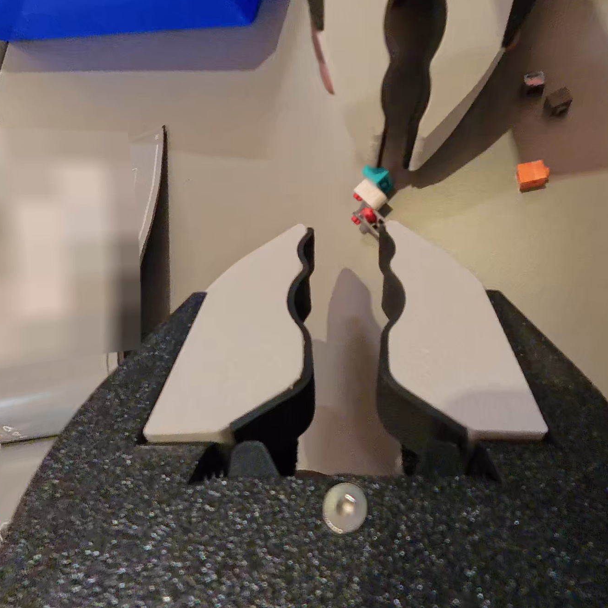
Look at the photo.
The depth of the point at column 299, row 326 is 0.088 m.
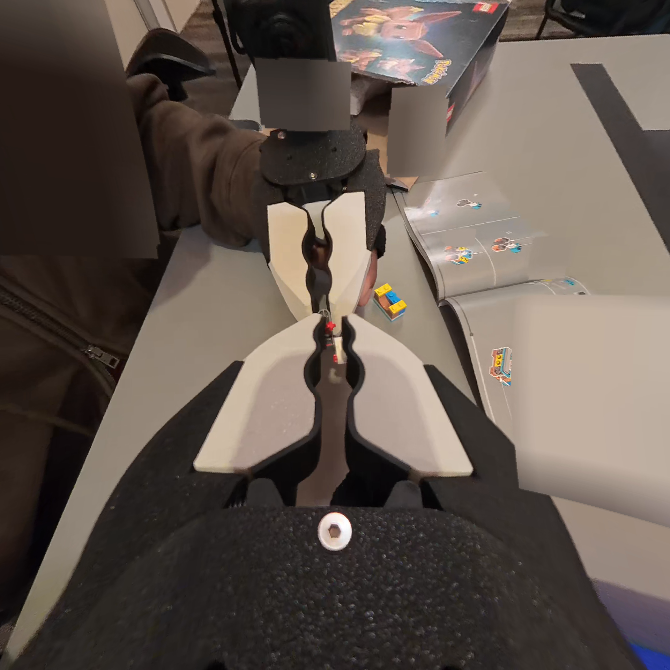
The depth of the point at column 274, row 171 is 0.187 m.
